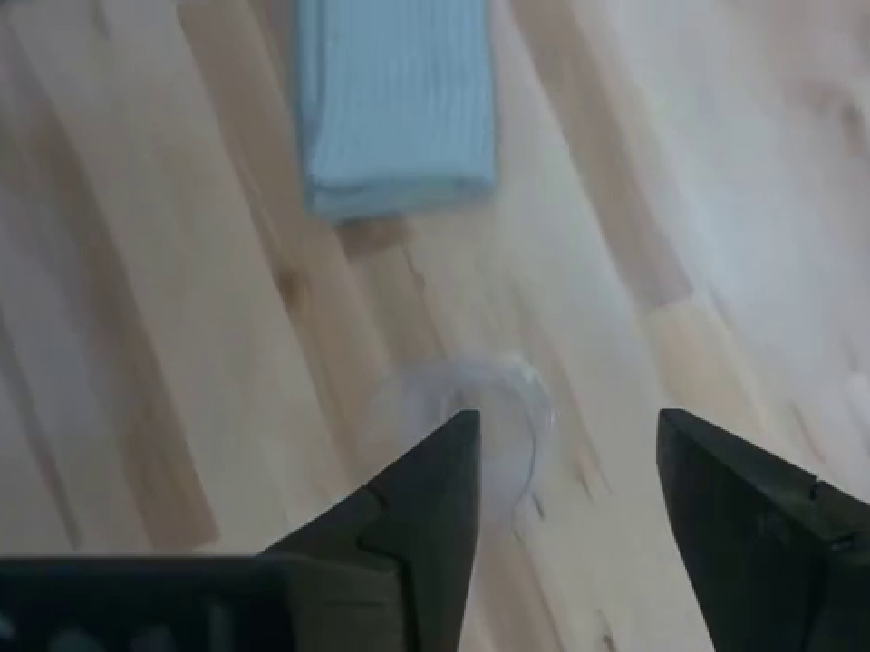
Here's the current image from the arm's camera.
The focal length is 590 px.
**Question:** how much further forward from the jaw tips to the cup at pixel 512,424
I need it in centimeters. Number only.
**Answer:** 17.3

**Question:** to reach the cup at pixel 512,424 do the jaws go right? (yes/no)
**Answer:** No.

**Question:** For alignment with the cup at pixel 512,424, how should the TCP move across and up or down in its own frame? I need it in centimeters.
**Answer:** left: 1.1, then down: 9.8

